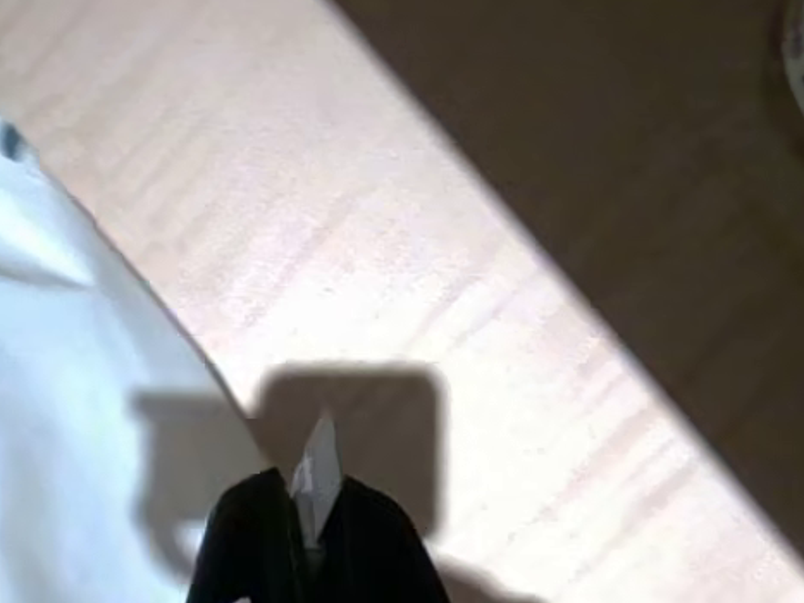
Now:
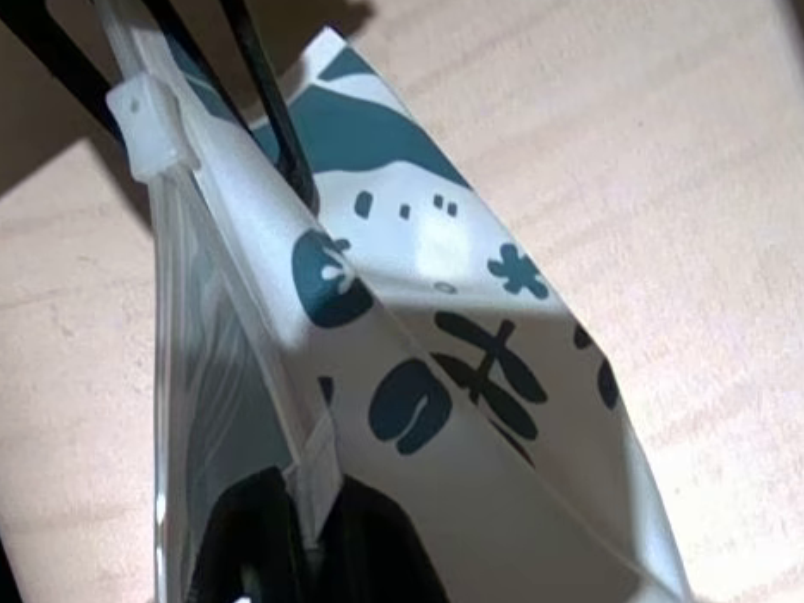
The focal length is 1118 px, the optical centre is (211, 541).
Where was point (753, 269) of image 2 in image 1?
[314, 114]
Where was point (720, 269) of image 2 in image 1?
[292, 123]
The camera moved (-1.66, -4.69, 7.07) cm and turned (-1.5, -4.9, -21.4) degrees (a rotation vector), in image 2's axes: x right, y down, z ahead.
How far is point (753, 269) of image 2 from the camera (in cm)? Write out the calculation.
In image 1: (314, 114)
Lens distortion: small
Without the rotation = (314, 114) rotated by (1.5, 4.9, 21.4) degrees = (570, 160)
Shift in x = 570 - 753 = -183 px
Pixels from centre = 570 - 211 = 359 px
Depth = (focal length * move right - pixels from centre * move ahead) / shift = (1118 * (-1.66) - 359 * 7.07) / (-183) = (-1855.88 - 2538.13) / (-183) = -4394.01 / (-183) = 24.0 cm
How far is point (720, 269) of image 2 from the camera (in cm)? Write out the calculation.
In image 1: (292, 123)
Lens distortion: small
Without the rotation = (292, 123) rotated by (1.5, 4.9, 21.4) degrees = (545, 161)
Shift in x = 545 - 720 = -175 px
Pixels from centre = 545 - 211 = 334 px
Depth = (focal length * move right - pixels from centre * move ahead) / shift = (1118 * (-1.66) - 334 * 7.07) / (-175) = (-1855.88 - 2361.38) / (-175) = -4217.26 / (-175) = 24.1 cm
